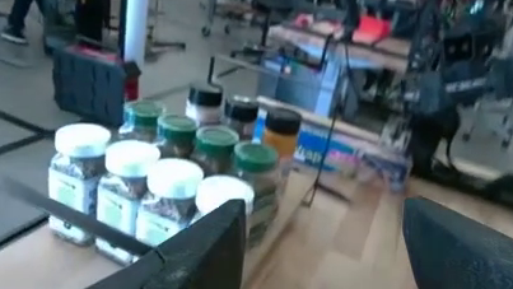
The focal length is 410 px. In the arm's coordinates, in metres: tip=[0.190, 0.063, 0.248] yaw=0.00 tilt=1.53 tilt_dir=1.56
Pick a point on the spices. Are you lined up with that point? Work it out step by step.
Spices: at (153, 182)
Where the gripper would land, going straight down: below the image
Gap right in the image ~ -0.092 m
Gap up in the image ~ 0.195 m
Image right, in the arm's axes = (cos(yaw), sin(yaw)) = (cos(0.00), sin(0.00)) = (1.000, 0.000)
Image up, in the arm's axes = (-sin(yaw), cos(yaw)) = (0.000, 1.000)
Move = gap right * image right + gap up * image up = -0.092 * (1.000, 0.000) + 0.195 * (0.000, 1.000) = (-0.092, 0.195) m
Target = tip + move = (0.190, 0.063) + (-0.092, 0.195) = (0.098, 0.258) m
Distance to move = sqrt((-0.092)**2 + 0.195**2) = 0.216 m
Lined up (within 0.02 m)? 0.216 >= 0.02, so no
